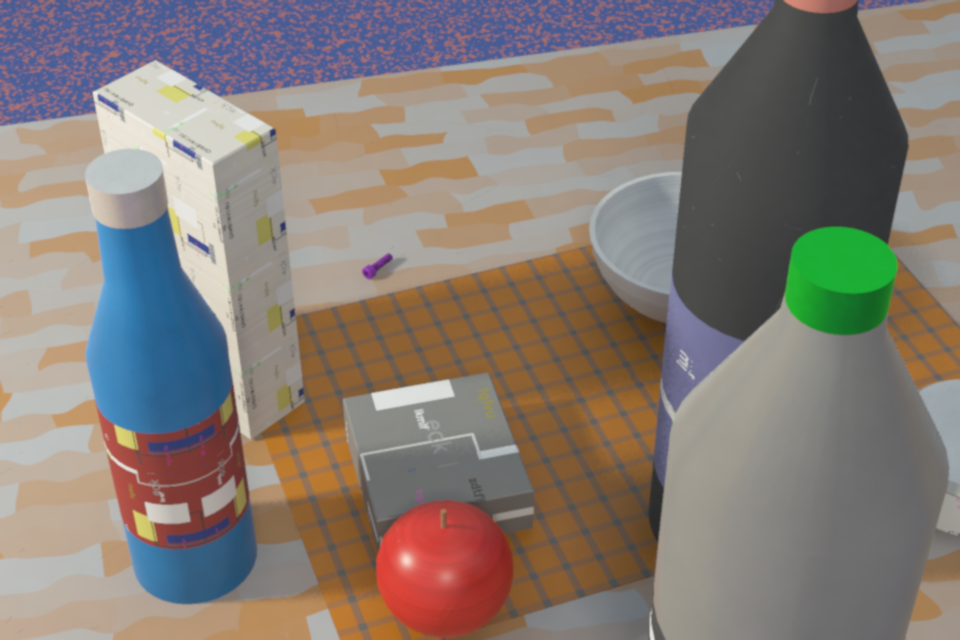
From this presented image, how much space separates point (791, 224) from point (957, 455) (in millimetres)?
221

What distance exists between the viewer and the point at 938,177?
1.010 meters

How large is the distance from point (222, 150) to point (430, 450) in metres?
0.181

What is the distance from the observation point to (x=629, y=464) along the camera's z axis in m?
0.826

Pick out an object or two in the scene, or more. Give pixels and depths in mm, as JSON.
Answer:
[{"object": "box", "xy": [437, 452], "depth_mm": 794}]

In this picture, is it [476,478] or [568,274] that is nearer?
[476,478]

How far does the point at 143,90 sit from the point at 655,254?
0.325 meters

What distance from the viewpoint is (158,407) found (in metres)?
0.674

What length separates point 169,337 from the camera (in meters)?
0.662

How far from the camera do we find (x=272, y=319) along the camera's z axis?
2.645 ft

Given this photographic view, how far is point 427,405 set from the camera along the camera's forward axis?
2.684 feet

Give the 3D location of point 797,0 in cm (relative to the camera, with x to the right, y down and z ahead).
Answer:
(11.7, -11.8, 59.2)

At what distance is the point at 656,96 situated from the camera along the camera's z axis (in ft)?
3.541

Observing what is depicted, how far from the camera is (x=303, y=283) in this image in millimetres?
935

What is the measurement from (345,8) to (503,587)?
2061 mm

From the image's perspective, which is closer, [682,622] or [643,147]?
[682,622]

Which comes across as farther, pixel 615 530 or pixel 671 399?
pixel 615 530

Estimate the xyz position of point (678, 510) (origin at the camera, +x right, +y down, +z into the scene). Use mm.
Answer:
(63, 61, 512)
